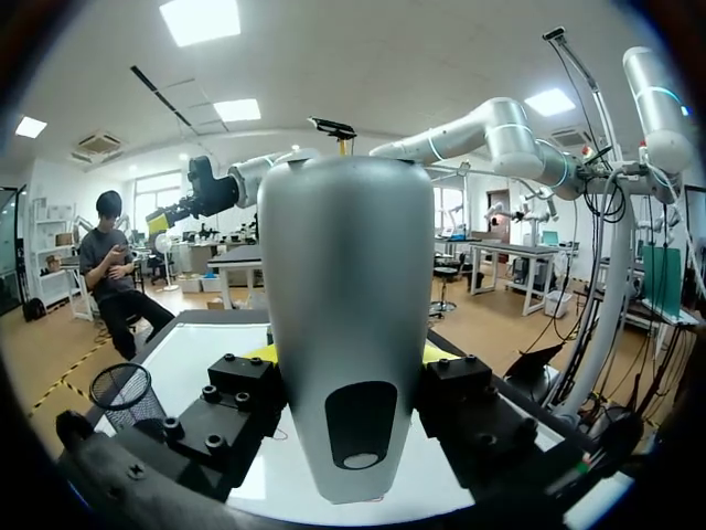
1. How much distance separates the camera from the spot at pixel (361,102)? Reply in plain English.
Measured from the camera, the spot at pixel (361,102) is 2.58 meters away.
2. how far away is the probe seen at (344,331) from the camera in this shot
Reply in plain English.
Measured from the camera, the probe seen at (344,331) is 0.06 meters away.
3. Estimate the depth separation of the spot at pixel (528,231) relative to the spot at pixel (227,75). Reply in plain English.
Relative to the spot at pixel (227,75), the spot at pixel (528,231) is further back by 2.98 meters.
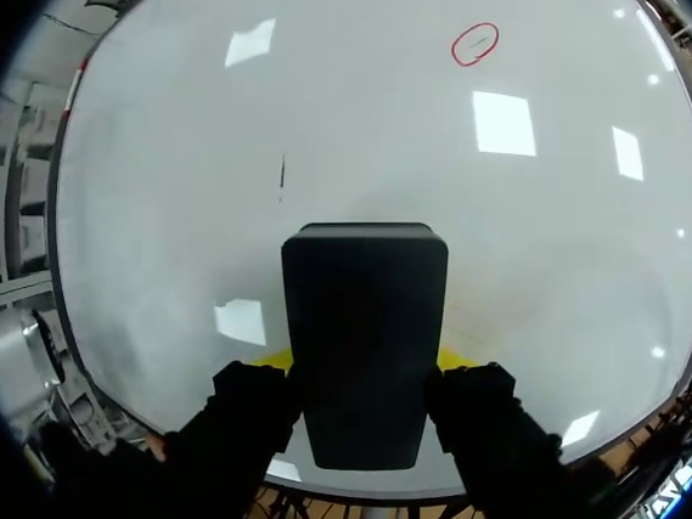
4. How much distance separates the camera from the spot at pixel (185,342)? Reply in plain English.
Measured from the camera, the spot at pixel (185,342) is 0.14 meters away.
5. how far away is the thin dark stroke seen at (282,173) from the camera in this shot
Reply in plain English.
Measured from the camera, the thin dark stroke seen at (282,173) is 0.12 meters away.
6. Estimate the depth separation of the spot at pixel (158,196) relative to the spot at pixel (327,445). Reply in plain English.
Relative to the spot at pixel (327,445), the spot at pixel (158,196) is further back by 0.04 meters.
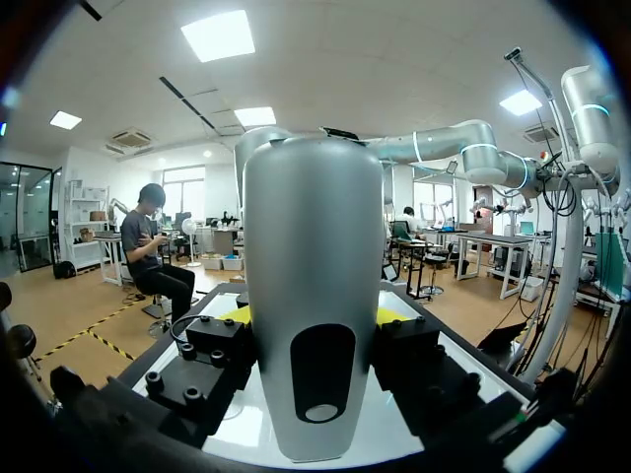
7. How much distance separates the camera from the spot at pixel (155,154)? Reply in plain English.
Measured from the camera, the spot at pixel (155,154) is 3.49 meters away.
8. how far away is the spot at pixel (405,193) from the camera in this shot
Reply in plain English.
Measured from the camera, the spot at pixel (405,193) is 5.04 meters away.
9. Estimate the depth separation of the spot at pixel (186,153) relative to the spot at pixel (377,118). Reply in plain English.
Relative to the spot at pixel (377,118), the spot at pixel (186,153) is further back by 0.90 meters.
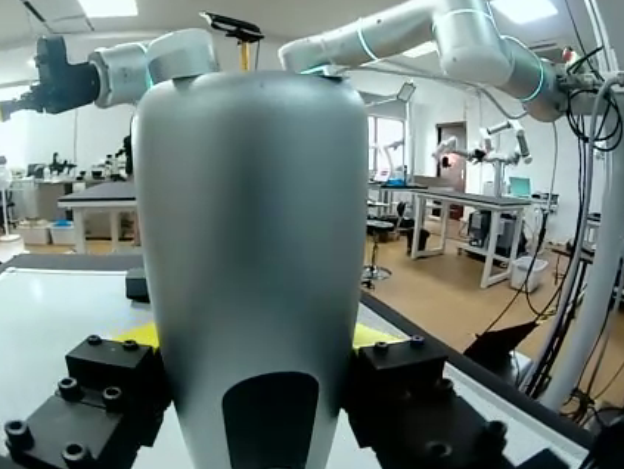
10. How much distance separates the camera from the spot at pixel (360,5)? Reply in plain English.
Measured from the camera, the spot at pixel (360,5) is 2.52 meters away.
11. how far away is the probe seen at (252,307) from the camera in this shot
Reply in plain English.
Measured from the camera, the probe seen at (252,307) is 0.07 meters away.
